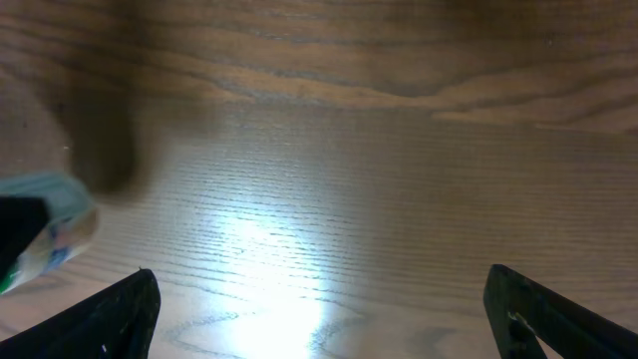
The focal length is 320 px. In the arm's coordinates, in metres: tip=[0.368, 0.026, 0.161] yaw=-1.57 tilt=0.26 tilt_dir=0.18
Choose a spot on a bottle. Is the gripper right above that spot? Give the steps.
Bottle: pixel (63, 239)
Where the gripper would land: (327, 185)
Error right in the image: about -0.167 m
Error up in the image: about -0.024 m
Image right, in the arm's axes = (cos(yaw), sin(yaw)) = (cos(-1.57), sin(-1.57)) = (0.001, -1.000)
Image up, in the arm's axes = (-sin(yaw), cos(yaw)) = (1.000, 0.001)
Move = error right * image right + error up * image up = -0.167 * (0.001, -1.000) + (-0.024) * (1.000, 0.001) = (-0.024, 0.167) m
Goal = tip + move = (0.368, 0.026) + (-0.024, 0.167) = (0.344, 0.193) m
Length of the move = sqrt((-0.024)^2 + 0.167^2) = 0.169 m
Lined up (within 0.02 m)? 0.169 >= 0.02, so no
